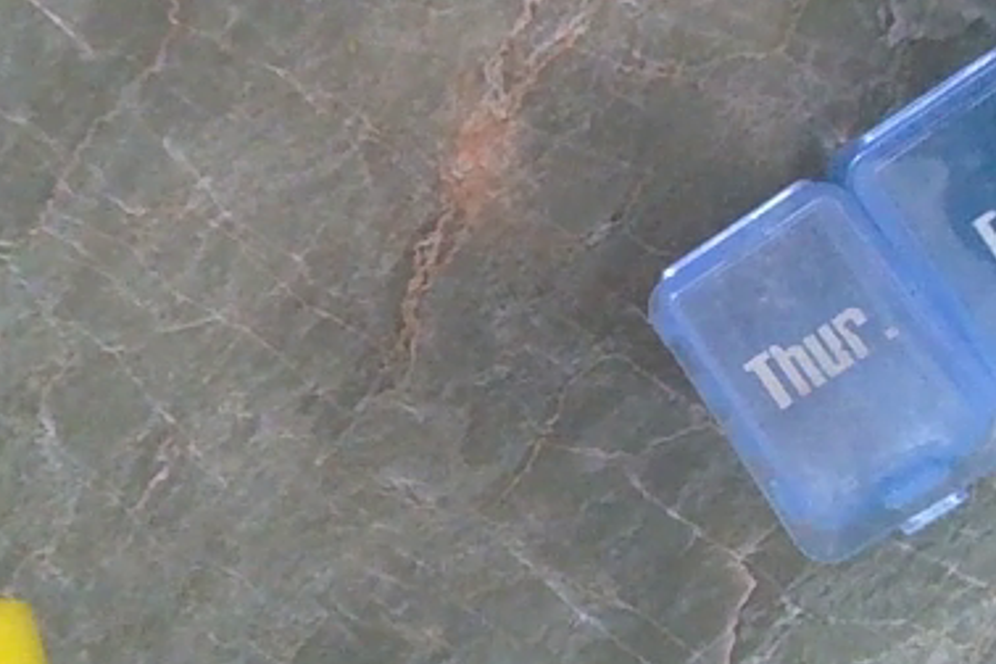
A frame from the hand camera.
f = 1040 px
I'm curious how wide the pill box located at (849, 399) is. (in millimeters) Format: JSON -> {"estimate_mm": 31}
Along whichever side is longest, how long is the pill box located at (849, 399) (millimeters)? Format: JSON -> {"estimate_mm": 47}
